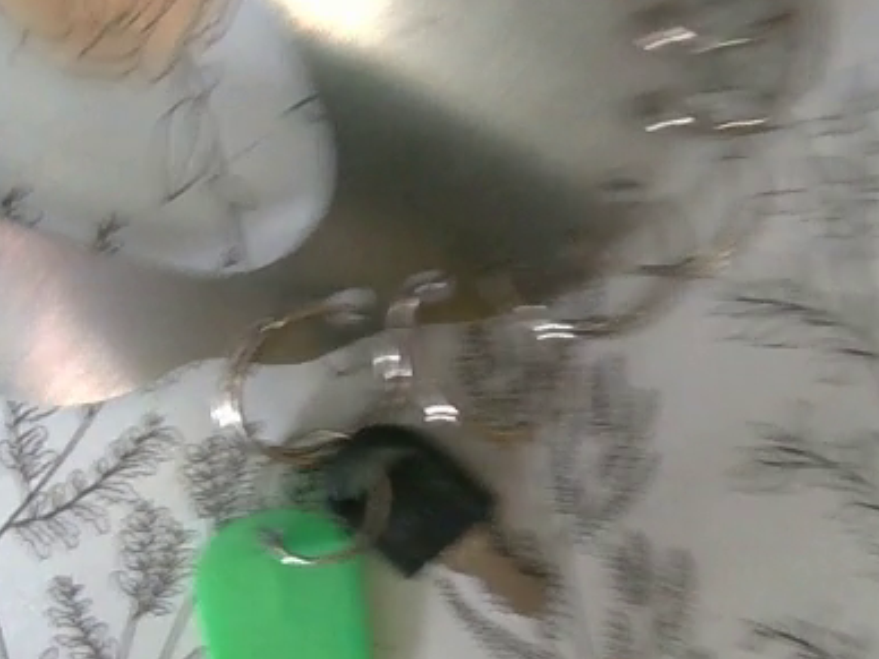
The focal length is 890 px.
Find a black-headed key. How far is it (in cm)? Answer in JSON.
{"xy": [440, 503], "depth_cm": 12.0}
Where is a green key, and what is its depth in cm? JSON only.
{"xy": [279, 594], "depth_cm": 12.1}
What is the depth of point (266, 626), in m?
0.12
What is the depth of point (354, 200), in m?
0.11
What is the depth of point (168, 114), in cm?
10.6
